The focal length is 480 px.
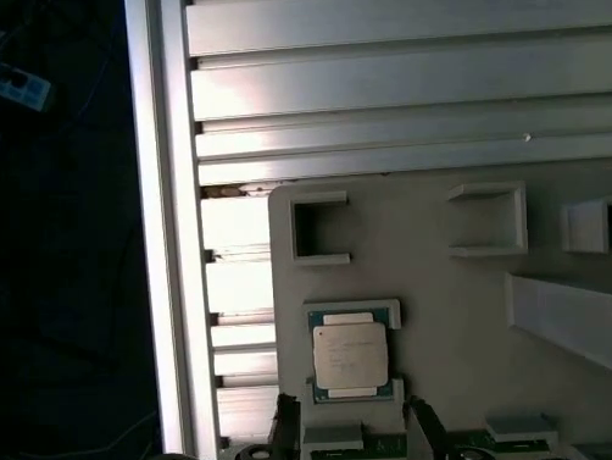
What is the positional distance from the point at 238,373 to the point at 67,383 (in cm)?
106.8

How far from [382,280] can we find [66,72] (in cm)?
116.3

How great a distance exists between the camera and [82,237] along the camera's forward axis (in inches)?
46.42

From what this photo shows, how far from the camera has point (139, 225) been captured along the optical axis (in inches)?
46.09

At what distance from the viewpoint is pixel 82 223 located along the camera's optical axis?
118.0 cm

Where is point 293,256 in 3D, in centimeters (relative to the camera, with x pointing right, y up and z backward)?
(-0.7, -1.4, -25.5)

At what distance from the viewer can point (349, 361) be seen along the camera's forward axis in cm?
27.6

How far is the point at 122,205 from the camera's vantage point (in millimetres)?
1174

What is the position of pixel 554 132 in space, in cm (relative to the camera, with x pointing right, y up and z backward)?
(15.2, 6.0, -29.1)

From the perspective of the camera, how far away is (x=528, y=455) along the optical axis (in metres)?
0.258

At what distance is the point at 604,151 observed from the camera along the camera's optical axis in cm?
28.8

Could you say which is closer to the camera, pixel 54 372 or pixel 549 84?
pixel 549 84

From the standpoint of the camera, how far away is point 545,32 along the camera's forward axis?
11.47 inches

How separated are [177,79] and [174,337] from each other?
0.527 feet

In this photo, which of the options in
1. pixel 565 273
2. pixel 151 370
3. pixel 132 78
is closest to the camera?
pixel 565 273

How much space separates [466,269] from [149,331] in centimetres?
101.6

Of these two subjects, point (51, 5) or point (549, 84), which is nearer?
point (549, 84)

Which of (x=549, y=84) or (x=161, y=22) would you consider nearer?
(x=549, y=84)

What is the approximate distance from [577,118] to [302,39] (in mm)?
175

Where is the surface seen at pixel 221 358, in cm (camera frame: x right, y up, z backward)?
(-5.4, -8.1, -30.5)

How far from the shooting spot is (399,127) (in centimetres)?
29.8

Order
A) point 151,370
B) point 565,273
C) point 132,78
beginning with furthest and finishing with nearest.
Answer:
point 151,370
point 132,78
point 565,273

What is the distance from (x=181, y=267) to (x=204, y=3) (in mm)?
166
